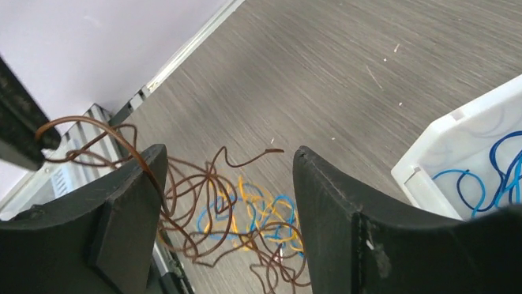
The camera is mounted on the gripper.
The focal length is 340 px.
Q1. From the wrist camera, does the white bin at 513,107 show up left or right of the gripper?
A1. Right

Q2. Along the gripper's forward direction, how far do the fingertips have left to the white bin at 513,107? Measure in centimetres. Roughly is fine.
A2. ~7 centimetres

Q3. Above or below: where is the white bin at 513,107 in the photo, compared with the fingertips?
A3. Above

